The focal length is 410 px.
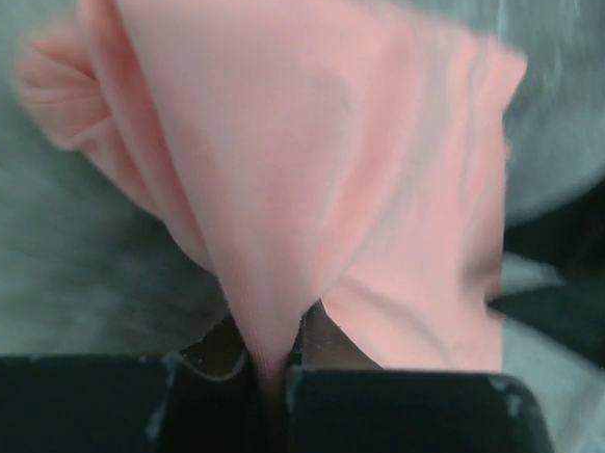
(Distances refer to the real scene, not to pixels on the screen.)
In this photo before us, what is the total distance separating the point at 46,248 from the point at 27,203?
0.01 m

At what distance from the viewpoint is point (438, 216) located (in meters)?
0.24

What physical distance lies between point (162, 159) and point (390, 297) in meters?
0.13

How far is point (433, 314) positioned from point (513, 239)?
102 mm

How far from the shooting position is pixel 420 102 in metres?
0.23

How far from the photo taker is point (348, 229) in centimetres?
18.4

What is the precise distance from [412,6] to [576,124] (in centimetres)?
30.0

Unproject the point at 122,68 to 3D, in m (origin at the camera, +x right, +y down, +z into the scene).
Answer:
(-0.057, -0.050, 0.129)

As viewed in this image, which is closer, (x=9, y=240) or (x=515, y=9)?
(x=9, y=240)

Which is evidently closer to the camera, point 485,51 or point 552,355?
point 485,51

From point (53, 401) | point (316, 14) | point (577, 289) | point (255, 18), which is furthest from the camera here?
point (577, 289)

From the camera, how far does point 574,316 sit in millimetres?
207

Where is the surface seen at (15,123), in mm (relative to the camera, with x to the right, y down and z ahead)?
(-85, -31, 120)

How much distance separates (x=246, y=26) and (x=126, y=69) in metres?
0.05

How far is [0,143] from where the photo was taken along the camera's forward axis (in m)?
0.12

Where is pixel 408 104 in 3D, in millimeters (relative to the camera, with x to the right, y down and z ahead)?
(56, -65, 217)

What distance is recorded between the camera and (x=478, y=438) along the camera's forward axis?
0.097 ft

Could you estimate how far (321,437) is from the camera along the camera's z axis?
0.03m

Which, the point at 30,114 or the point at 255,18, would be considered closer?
the point at 30,114

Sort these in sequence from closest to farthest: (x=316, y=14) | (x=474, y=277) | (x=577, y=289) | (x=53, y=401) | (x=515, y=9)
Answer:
(x=53, y=401) → (x=316, y=14) → (x=577, y=289) → (x=474, y=277) → (x=515, y=9)

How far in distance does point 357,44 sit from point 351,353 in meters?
0.16

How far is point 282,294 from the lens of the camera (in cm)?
12.3

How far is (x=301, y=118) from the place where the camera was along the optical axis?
16.9cm
